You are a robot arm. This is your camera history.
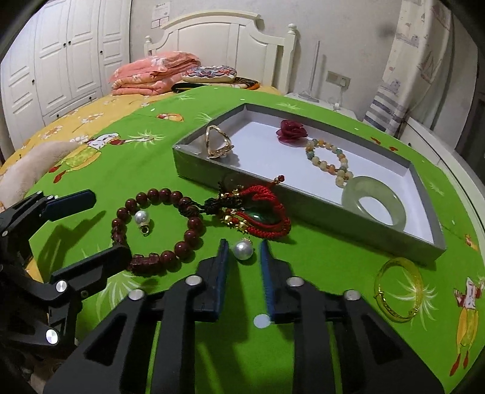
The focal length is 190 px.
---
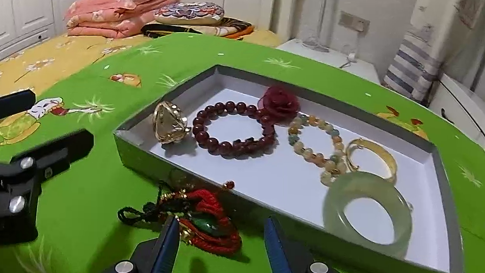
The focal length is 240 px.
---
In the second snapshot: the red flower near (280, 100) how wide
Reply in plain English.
My estimate is 4.1 cm.

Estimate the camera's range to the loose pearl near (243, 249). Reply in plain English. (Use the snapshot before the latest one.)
Depth: 12.1 cm.

